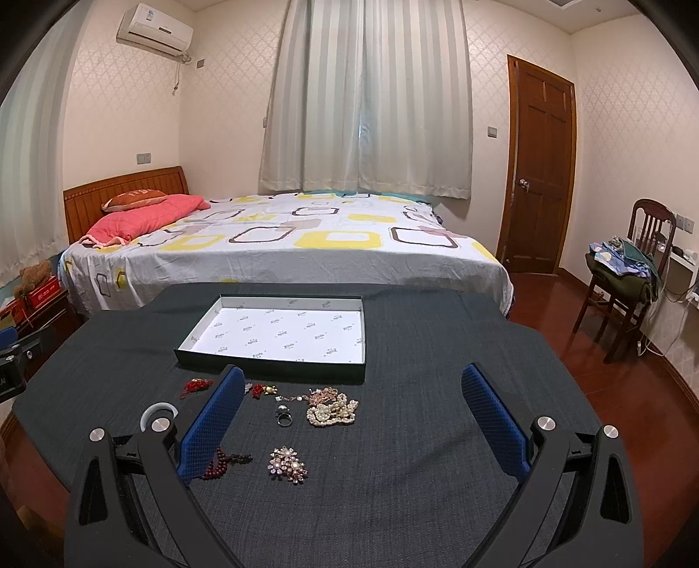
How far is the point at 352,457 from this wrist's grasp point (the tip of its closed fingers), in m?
0.213

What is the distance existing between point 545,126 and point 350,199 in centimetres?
193.1

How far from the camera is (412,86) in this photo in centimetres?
152.8

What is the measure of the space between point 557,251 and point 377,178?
193.1 centimetres

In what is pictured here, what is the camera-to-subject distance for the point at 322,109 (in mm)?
1650

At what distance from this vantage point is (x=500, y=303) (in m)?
0.719

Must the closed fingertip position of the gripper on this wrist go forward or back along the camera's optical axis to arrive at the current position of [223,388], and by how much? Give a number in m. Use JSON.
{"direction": "back", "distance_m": 0.040}

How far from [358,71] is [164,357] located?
6.900 feet

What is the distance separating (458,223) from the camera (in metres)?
2.063

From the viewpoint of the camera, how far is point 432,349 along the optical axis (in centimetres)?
46.0

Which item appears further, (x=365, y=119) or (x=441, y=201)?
(x=441, y=201)

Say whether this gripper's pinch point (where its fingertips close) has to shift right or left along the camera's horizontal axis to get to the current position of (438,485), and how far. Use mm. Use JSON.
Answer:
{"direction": "right", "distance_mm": 95}

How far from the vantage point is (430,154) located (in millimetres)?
1763

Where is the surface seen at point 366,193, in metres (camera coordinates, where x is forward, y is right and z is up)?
(1.941, 0.100, 0.751)

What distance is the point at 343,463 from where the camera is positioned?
0.869 ft

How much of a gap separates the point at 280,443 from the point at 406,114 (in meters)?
2.080

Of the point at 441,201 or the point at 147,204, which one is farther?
the point at 441,201

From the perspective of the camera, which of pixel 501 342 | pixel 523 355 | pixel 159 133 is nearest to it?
pixel 523 355

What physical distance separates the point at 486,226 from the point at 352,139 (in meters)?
1.331

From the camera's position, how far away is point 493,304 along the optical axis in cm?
63.8

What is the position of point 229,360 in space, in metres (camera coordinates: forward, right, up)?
(0.376, -0.193, -0.105)

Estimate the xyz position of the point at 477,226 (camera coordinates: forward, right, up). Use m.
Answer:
(2.068, 1.060, 0.568)

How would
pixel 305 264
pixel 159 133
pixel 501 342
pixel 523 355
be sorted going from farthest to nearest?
pixel 159 133 > pixel 305 264 > pixel 501 342 > pixel 523 355

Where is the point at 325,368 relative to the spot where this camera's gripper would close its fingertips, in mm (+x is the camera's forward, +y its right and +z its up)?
(249, -42, -74)

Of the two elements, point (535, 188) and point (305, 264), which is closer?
point (305, 264)

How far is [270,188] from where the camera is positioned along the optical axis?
6.427 ft

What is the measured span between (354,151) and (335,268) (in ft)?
4.774
